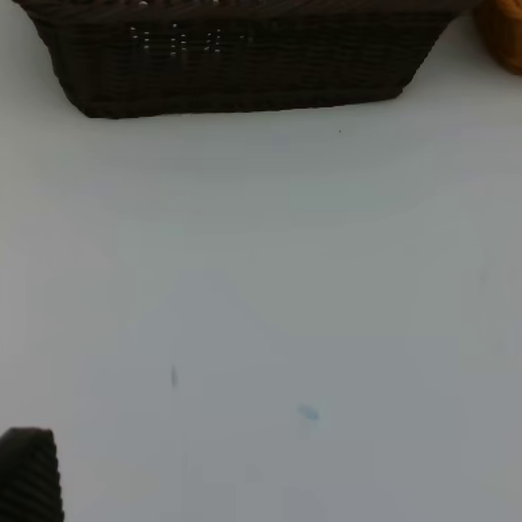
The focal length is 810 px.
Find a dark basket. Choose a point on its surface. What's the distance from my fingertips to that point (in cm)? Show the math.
Where the fingertips would meet: pixel (316, 448), depth ≈ 12.4 cm
Dark basket: pixel (236, 53), depth ≈ 50.5 cm
Forward = object depth - fingertip depth = 50.5 - 12.4 = 38.1 cm
Right of the fingertips ≈ -3.9 cm
Down from the fingertips ≈ -15.2 cm
Total distance = sqrt(forward^2 + right^2 + down^2) = sqrt(38.1^2 + (-3.9)^2 + (-15.2)^2) = 41.2 cm
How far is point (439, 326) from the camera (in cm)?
47.5
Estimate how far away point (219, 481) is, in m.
0.390
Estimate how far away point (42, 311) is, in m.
0.433
